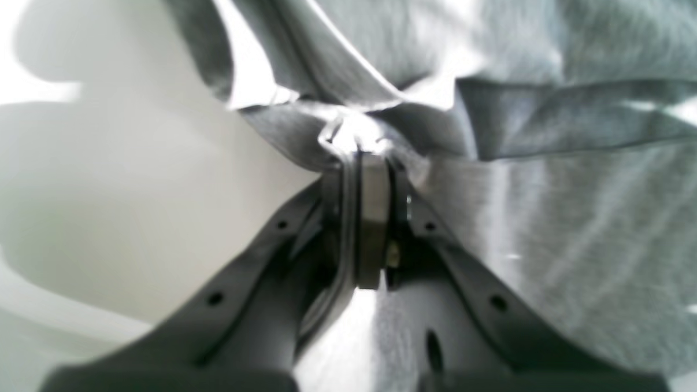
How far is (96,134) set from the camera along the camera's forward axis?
0.501ft

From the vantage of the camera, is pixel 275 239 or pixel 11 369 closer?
pixel 275 239

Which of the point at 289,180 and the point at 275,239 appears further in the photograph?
the point at 289,180

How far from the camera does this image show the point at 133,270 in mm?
166

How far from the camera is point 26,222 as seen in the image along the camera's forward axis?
0.167 m

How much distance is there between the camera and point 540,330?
2.15 inches

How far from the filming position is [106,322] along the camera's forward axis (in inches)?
6.82

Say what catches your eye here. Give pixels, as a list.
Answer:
- T-shirt (352, 131)

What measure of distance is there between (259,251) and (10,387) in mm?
239

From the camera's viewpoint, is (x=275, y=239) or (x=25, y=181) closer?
(x=275, y=239)

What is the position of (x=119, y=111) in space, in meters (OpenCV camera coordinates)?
(-0.106, -0.039, 0.149)

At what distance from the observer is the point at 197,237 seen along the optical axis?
15.6 centimetres

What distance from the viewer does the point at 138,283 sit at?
16.7cm

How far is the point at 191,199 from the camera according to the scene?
0.152 metres

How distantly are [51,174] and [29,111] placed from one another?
0.031 m

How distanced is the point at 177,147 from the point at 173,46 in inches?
1.74

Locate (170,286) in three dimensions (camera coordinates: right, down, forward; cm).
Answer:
(-9.2, 4.7, 16.4)

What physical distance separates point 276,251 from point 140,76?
123 mm
